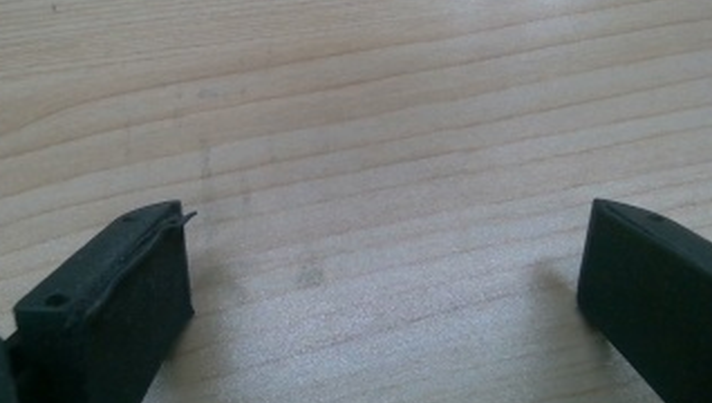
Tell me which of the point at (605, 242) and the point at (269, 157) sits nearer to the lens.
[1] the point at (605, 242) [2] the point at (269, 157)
[1]
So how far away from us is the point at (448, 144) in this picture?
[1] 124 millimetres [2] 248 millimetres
[1]
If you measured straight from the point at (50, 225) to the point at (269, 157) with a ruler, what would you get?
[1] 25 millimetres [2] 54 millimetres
[2]
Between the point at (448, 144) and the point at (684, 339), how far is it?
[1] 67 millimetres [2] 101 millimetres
[1]
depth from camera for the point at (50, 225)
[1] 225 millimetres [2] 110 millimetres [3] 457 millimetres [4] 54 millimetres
[2]
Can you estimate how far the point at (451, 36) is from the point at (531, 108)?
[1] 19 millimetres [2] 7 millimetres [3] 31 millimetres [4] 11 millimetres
[3]
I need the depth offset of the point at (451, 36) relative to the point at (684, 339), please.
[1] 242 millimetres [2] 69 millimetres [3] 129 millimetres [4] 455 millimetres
[2]
